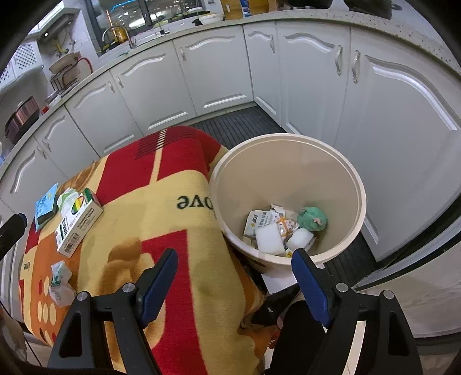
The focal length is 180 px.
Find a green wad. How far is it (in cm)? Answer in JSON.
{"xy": [313, 219], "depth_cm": 37.1}
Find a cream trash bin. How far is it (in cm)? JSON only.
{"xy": [340, 161], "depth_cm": 28.5}
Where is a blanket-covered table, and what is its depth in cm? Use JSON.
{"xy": [173, 231], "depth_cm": 17.5}
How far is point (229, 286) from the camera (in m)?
0.16
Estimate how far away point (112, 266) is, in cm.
16.3
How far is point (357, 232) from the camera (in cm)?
20.0
